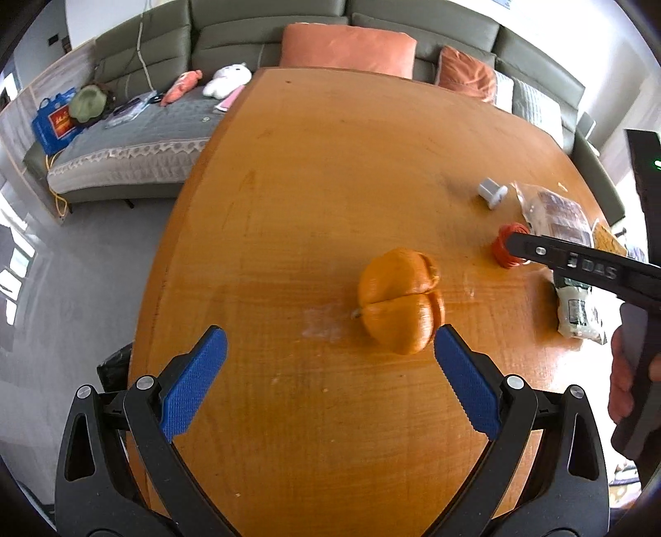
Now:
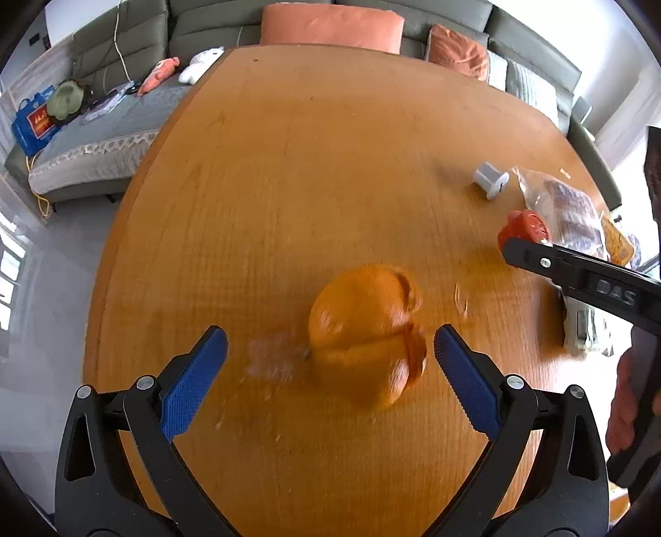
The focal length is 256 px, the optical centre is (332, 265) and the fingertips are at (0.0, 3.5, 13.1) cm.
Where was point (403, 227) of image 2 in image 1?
[421, 228]
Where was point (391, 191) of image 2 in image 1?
[411, 200]
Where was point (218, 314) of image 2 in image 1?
[278, 288]
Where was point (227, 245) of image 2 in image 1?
[284, 236]
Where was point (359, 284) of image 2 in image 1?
[397, 254]
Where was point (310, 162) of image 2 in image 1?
[347, 174]
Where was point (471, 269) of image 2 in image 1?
[476, 262]
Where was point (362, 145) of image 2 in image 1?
[387, 162]
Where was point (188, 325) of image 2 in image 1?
[251, 298]
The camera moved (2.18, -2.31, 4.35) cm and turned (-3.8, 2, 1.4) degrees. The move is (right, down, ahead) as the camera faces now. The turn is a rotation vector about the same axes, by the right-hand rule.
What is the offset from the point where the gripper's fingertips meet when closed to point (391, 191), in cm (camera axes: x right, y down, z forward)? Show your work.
Same point in image 1: (411, 200)
Lens distortion: too large to triangulate
Depth by eye: about 19.3 cm
Right of the camera: about 4.7 cm
Down from the camera: about -5.8 cm
From the fingertips = (right, down, depth) - fingertips = (4.7, -5.8, 19.3) - (0.0, 3.5, 13.1) = (4.7, -9.3, 6.2) cm
Between the fingers? no
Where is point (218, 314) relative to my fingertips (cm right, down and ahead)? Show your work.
Same point in image 1: (278, 288)
Lens distortion: too large to triangulate
Depth by eye: about 14.0 cm
Right of the camera: about -6.8 cm
Down from the camera: about 2.9 cm
From the fingertips = (right, down, depth) - fingertips = (-6.8, 2.9, 14.0) - (0.0, 3.5, 13.1) = (-6.8, -0.6, 0.9) cm
Between the fingers? no
